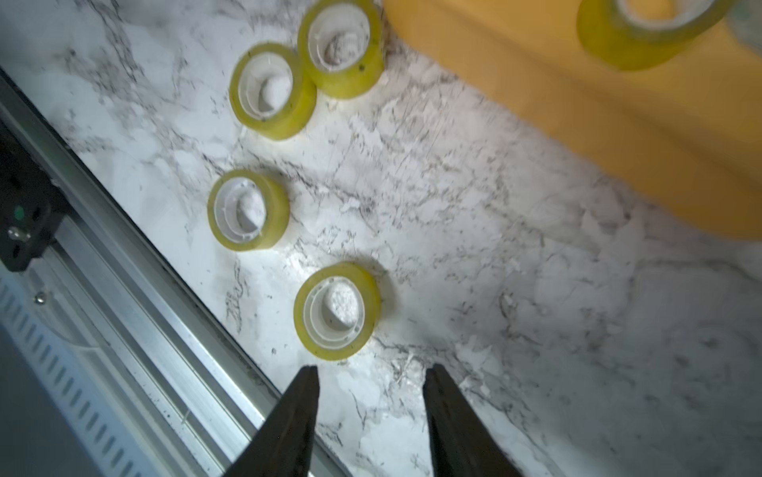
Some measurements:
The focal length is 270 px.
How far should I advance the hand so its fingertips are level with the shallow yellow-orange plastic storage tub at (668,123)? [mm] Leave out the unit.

72

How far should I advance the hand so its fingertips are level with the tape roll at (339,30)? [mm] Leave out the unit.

130

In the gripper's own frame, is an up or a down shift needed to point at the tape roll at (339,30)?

up

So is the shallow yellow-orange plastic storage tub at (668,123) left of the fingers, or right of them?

right

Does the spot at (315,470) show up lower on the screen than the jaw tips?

yes

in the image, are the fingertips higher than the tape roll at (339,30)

no

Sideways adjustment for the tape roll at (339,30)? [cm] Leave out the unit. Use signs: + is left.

2.1

